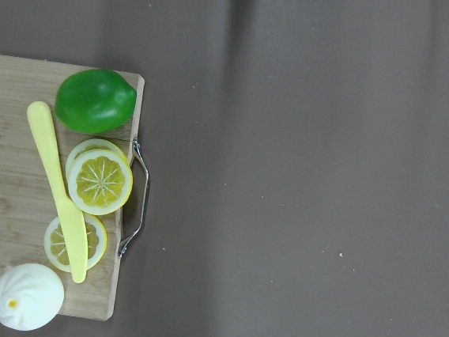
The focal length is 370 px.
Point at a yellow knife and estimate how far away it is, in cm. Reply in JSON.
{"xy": [59, 190], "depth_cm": 33.8}
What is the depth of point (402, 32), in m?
0.365
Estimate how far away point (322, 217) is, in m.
0.366
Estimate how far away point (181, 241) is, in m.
0.365
